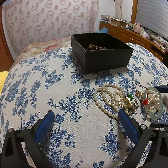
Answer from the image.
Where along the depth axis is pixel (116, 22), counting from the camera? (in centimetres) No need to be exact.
125
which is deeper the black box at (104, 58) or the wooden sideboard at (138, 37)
wooden sideboard
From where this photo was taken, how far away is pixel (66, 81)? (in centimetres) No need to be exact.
16
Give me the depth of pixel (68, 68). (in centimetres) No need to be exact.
18
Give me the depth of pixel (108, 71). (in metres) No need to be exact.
0.18
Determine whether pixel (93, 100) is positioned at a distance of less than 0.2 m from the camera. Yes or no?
yes
